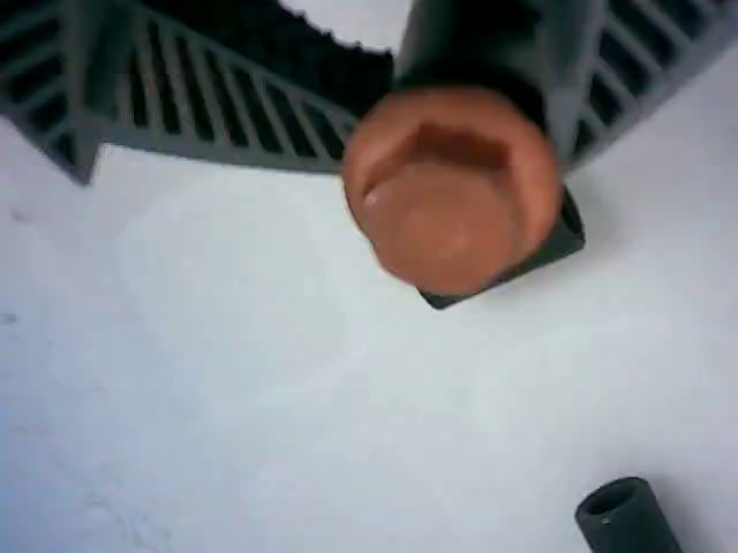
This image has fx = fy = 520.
> Find the distance between the surface at [143, 364] and the camera.
Its depth is about 20.3 centimetres.
> Determine whether the surface at [27, 484] is located at a distance greater than 30 centimetres from the camera. Answer yes or no.
No.
> How far into the scene is the surface at [45, 449], counting from the camera?
Approximately 18.8 centimetres.
